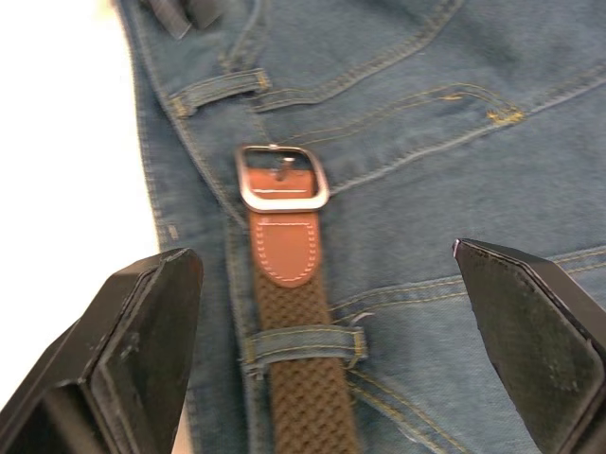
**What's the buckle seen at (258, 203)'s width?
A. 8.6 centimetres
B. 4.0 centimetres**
B.

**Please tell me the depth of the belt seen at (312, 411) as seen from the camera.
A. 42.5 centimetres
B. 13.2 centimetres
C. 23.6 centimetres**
B.

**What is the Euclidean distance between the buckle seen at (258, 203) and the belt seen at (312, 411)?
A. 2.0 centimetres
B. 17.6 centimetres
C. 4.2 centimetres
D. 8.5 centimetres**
D.

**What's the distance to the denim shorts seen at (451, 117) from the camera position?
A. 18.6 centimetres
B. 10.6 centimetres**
A.

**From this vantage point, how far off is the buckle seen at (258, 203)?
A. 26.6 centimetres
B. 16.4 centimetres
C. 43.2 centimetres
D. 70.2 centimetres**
B.

